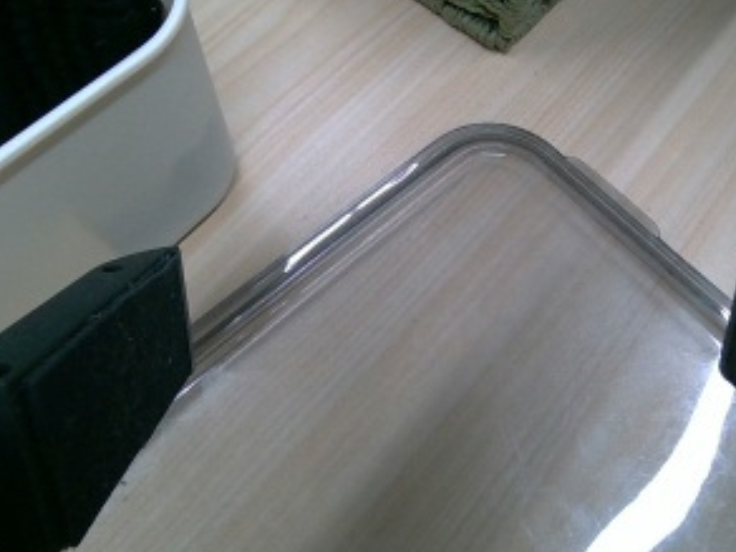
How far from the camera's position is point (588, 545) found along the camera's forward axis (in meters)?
0.149

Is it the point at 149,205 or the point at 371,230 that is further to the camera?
the point at 371,230

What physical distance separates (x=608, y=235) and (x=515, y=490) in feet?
0.299

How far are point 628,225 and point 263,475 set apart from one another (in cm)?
14.5

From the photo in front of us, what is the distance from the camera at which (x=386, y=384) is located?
0.169m

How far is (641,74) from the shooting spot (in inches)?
8.28

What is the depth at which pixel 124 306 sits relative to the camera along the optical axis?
7.4 cm

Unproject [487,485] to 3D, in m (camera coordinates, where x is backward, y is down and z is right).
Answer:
(-0.156, 0.060, 0.035)

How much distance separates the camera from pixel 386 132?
0.668 ft

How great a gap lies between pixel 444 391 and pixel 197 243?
3.79 inches

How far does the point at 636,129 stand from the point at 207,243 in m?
0.164

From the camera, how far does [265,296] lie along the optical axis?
0.181 metres

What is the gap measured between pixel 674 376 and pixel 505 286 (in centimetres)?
6.0

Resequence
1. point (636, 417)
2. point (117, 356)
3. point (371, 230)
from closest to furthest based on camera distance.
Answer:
point (117, 356), point (636, 417), point (371, 230)

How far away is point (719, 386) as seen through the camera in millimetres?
163

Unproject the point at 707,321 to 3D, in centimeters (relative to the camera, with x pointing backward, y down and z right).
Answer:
(-17.1, 1.5, 11.2)

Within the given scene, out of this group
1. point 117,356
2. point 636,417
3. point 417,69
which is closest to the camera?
point 117,356

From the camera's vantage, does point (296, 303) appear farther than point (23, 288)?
Yes

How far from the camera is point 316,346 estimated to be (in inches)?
6.87

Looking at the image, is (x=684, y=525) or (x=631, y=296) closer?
(x=684, y=525)

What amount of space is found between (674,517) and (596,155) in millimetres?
124

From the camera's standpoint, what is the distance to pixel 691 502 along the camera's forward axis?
5.95 inches

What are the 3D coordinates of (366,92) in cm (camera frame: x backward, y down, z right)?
(-21.1, -7.1, 0.0)
